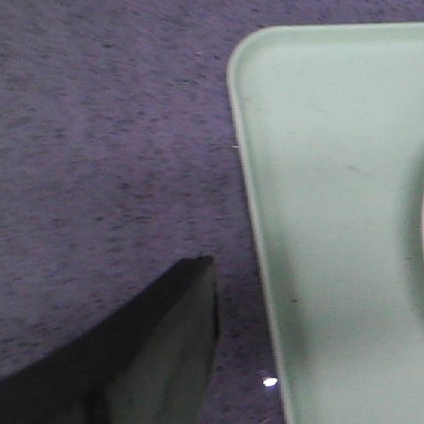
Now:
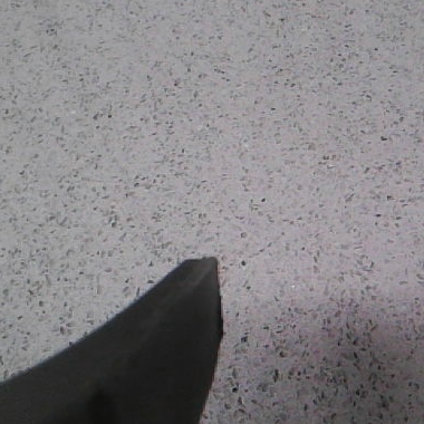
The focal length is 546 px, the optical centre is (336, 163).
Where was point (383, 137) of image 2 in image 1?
out of view
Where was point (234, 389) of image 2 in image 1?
out of view
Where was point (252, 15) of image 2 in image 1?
out of view
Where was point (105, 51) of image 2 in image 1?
out of view
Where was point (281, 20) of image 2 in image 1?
out of view
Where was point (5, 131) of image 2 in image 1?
out of view
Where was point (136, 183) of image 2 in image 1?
out of view
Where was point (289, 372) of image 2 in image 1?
out of view
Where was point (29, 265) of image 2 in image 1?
out of view
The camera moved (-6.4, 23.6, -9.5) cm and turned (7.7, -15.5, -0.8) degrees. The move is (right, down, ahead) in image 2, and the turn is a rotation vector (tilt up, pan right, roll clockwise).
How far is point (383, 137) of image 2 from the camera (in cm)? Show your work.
In image 1: out of view, so can't triangulate
Estimated depth ≈ 27.7 cm
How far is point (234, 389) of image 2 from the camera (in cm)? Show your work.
In image 1: out of view, so can't triangulate
Estimated depth ≈ 21.6 cm
